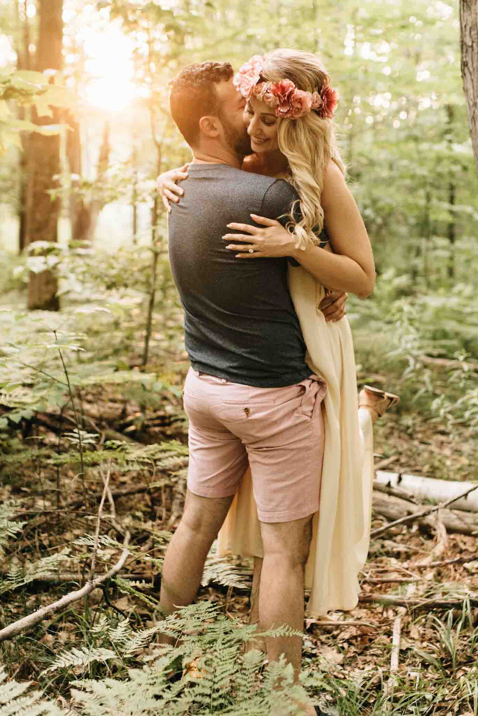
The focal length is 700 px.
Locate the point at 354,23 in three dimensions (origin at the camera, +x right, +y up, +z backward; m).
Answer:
(1.34, 3.87, -7.95)

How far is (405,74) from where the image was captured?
318 inches

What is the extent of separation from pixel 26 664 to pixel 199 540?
78cm

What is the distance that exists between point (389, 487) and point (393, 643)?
1563mm

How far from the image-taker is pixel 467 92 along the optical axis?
307cm

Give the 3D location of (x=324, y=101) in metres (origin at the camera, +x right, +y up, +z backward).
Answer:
(0.29, 0.88, -2.38)

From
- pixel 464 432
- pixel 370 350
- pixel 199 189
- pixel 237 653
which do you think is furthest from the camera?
pixel 370 350

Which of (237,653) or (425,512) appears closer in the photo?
(237,653)

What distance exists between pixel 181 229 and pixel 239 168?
328mm

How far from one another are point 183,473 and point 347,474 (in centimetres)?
183

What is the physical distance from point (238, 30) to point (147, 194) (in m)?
1.65

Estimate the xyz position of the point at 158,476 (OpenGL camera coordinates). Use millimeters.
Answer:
(-510, -750, -4429)

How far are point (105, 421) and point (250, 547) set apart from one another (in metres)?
2.32

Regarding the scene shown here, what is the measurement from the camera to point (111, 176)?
18.3 ft

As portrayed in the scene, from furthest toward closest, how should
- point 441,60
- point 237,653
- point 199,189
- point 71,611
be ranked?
point 441,60
point 71,611
point 199,189
point 237,653

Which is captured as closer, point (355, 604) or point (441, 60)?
point (355, 604)

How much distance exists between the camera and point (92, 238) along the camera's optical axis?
1531cm

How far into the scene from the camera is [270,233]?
2255 mm

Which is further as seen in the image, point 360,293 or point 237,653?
point 360,293

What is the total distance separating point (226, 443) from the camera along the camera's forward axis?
267 cm

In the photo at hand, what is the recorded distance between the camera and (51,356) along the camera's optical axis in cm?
428

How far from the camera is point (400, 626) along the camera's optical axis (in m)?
3.15

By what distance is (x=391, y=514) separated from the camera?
4261 millimetres
